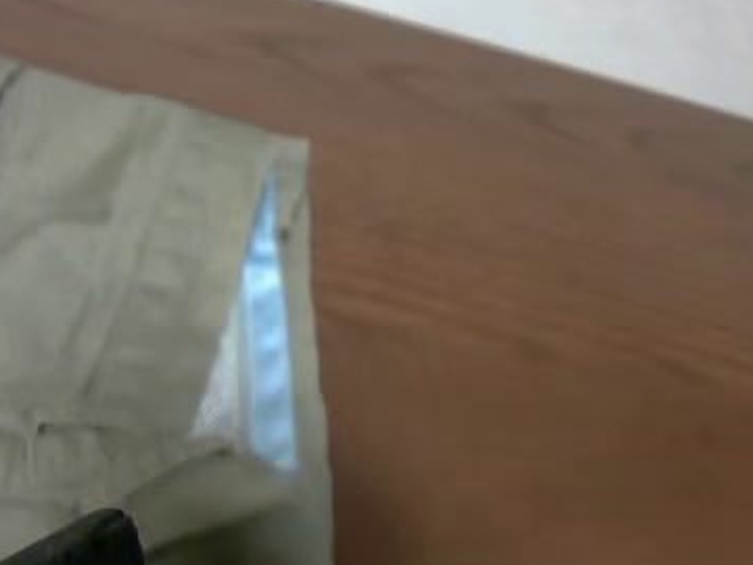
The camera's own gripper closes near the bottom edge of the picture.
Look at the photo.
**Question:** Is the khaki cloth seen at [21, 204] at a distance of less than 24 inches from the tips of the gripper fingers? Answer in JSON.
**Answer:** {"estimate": true}

